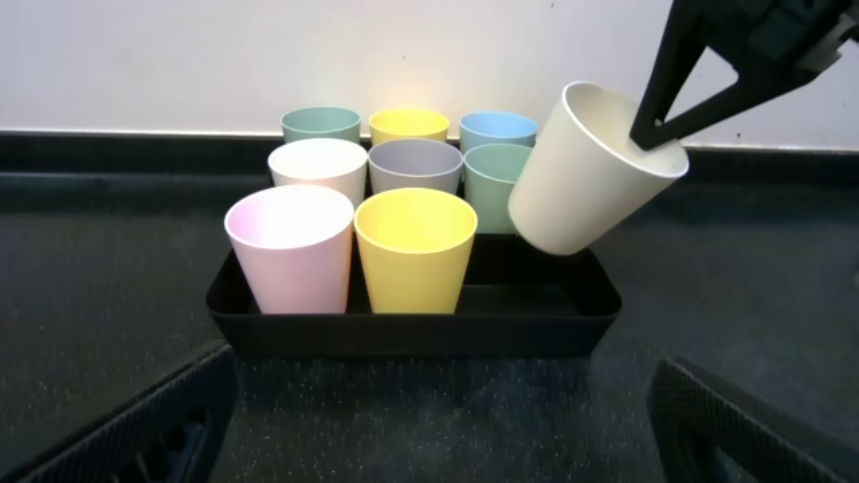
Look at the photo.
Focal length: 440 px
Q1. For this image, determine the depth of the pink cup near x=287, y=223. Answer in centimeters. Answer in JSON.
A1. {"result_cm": 28.6}

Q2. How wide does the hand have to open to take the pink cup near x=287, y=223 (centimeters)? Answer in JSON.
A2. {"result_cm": 6.4}

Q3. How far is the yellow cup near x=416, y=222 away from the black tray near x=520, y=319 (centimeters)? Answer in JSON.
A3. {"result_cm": 9.4}

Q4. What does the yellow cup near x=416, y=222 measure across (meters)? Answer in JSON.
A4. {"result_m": 0.063}

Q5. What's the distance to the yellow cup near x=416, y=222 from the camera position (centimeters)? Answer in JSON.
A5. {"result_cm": 29.7}

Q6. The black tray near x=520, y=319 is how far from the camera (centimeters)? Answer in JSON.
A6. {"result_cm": 25.9}

